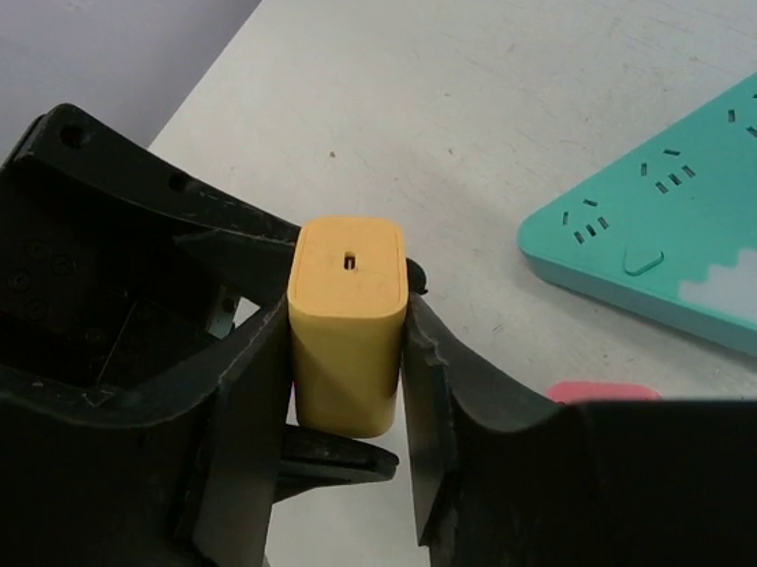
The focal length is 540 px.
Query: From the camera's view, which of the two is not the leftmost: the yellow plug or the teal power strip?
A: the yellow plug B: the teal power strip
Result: B
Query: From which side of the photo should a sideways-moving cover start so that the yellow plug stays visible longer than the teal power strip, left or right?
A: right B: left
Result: A
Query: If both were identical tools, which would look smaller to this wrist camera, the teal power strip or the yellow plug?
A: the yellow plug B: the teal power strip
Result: B
